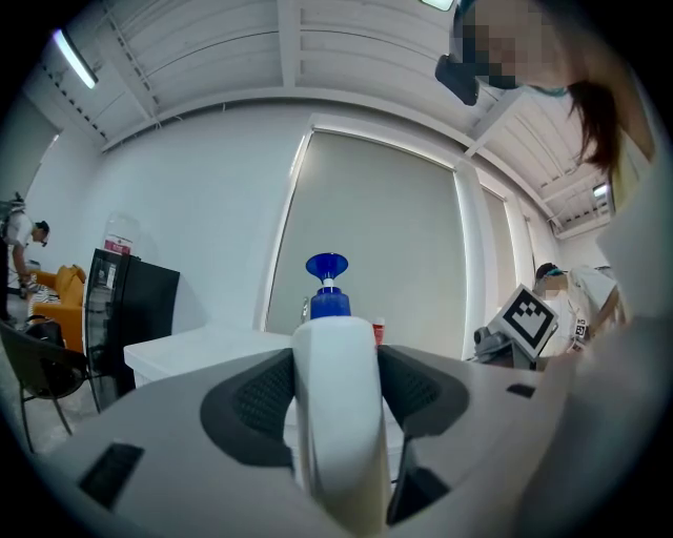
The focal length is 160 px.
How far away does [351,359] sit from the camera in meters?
0.080

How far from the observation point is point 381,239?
42.78 inches

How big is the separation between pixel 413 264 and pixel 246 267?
1088mm

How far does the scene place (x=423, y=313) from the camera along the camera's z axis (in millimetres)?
1043

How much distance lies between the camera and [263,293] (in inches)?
33.17

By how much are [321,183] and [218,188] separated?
71.7 centimetres

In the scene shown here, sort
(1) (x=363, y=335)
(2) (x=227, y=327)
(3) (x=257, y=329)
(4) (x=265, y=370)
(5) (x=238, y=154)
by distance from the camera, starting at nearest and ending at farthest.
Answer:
(4) (x=265, y=370) → (1) (x=363, y=335) → (2) (x=227, y=327) → (3) (x=257, y=329) → (5) (x=238, y=154)

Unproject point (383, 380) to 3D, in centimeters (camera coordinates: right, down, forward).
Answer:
(2.8, 6.8, 8.3)

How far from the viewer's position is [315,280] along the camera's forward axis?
0.971m

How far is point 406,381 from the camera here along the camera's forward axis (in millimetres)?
64

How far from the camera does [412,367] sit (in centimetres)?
6.2

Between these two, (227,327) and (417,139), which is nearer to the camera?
(227,327)

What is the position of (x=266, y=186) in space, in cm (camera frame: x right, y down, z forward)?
(-43.5, -51.4, 87.1)

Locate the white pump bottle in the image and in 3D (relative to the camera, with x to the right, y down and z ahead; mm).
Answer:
(333, 363), at (-2, 51, 78)

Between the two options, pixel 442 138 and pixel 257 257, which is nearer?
pixel 257 257

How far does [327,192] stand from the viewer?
1.088 meters

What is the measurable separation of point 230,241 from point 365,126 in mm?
1488

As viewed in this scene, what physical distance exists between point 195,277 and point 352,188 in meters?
1.202
